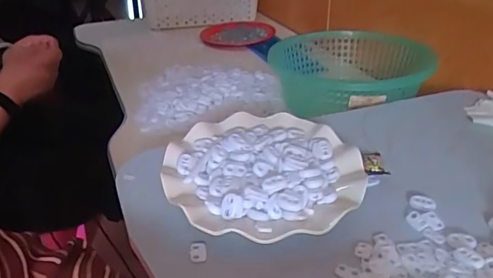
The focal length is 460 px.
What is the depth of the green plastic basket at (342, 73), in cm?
67.4
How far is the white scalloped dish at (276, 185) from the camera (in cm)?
42.2
